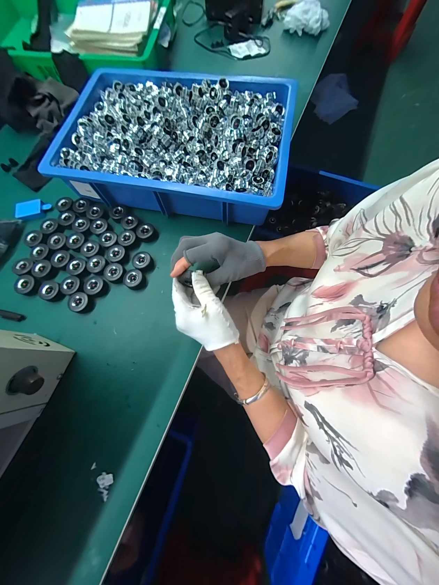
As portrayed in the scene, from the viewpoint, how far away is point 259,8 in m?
0.605

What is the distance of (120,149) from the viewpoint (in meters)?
0.402

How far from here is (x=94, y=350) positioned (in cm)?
36.7

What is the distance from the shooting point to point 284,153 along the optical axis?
14.20 inches

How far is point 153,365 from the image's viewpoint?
1.179ft

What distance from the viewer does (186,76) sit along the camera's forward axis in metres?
0.433

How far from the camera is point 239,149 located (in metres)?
0.375

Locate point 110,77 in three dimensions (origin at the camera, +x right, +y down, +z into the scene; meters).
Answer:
(-0.242, -0.481, 0.460)

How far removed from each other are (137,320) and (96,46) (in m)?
0.718

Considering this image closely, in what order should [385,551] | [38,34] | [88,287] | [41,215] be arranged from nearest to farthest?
[385,551] → [88,287] → [41,215] → [38,34]

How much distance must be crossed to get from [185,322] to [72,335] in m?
0.236

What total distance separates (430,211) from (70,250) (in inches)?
21.73

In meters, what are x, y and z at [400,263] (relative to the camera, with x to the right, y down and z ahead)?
(0.187, -0.030, 0.212)

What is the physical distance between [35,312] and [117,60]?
606 mm

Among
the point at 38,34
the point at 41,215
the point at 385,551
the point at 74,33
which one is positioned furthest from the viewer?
the point at 38,34

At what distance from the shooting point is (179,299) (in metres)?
0.312

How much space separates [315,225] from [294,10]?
2.078 feet

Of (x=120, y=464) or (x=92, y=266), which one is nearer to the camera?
(x=120, y=464)

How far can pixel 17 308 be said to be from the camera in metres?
0.385

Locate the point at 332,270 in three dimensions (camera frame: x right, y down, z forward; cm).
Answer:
(16.8, -3.3, 30.5)

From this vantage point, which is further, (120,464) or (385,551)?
(120,464)

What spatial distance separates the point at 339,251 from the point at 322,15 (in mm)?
803

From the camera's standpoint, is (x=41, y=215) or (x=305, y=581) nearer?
(x=41, y=215)
